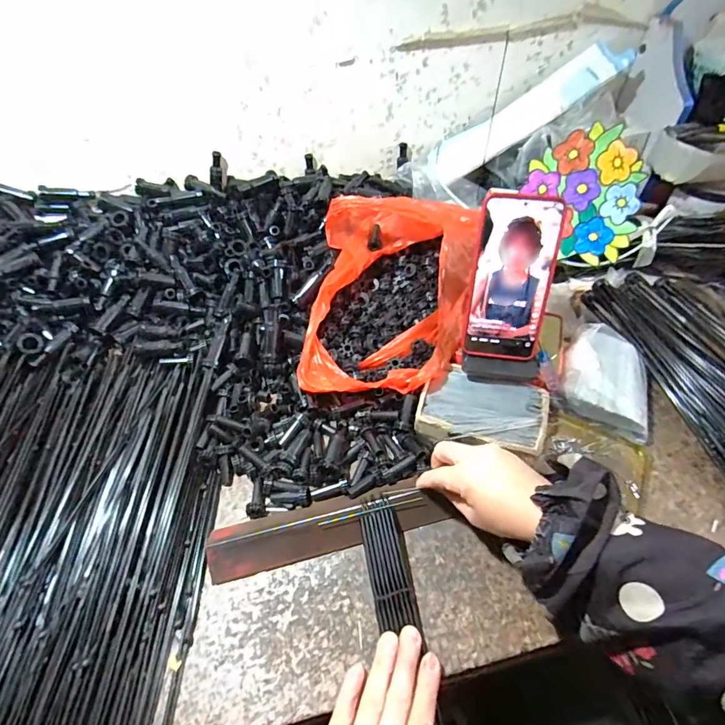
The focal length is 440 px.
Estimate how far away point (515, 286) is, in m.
0.44
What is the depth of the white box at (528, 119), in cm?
67.0
